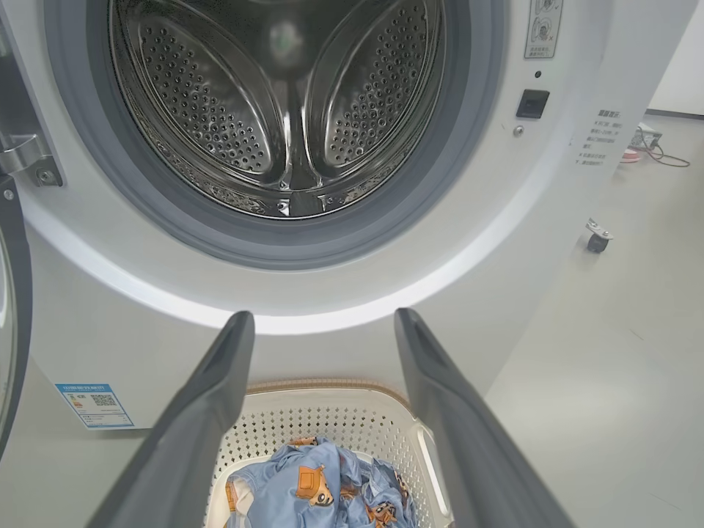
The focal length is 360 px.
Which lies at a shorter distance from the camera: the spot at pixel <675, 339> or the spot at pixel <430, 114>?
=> spot at pixel <430, 114>
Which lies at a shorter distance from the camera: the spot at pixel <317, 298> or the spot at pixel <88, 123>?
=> spot at pixel <88, 123>
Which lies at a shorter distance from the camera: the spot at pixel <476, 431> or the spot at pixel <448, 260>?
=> spot at pixel <476, 431>
